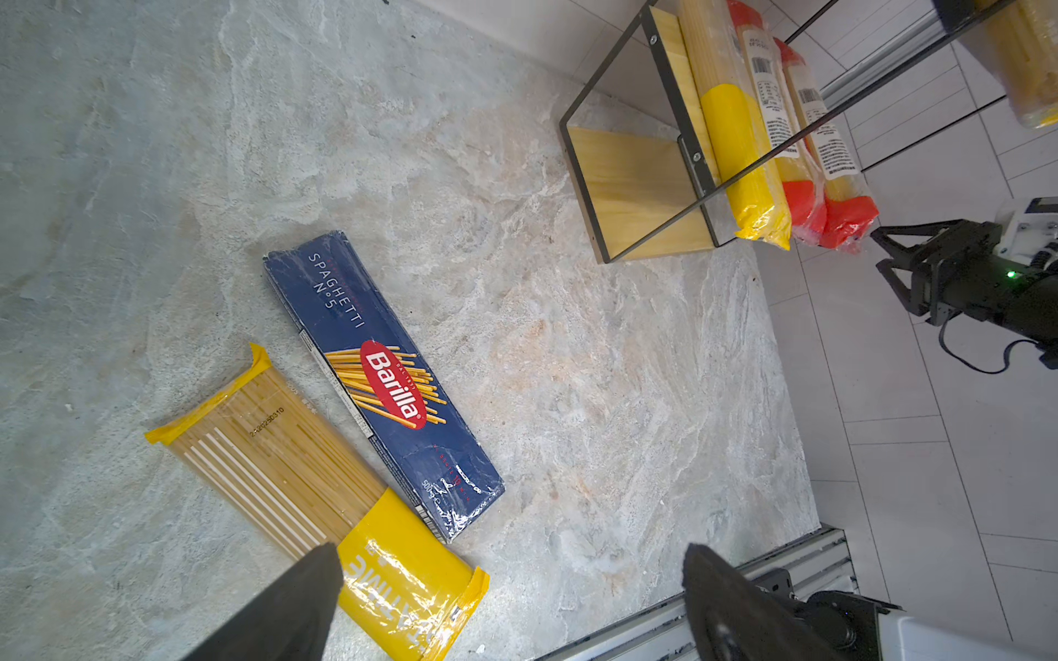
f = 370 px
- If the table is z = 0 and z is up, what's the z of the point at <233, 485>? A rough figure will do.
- About 0.02 metres
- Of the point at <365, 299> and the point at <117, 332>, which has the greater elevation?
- The point at <365, 299>
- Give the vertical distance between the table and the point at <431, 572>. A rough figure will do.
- About 0.03 metres
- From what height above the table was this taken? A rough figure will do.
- About 0.36 metres
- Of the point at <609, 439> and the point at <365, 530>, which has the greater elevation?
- The point at <365, 530>
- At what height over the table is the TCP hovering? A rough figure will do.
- About 0.27 metres
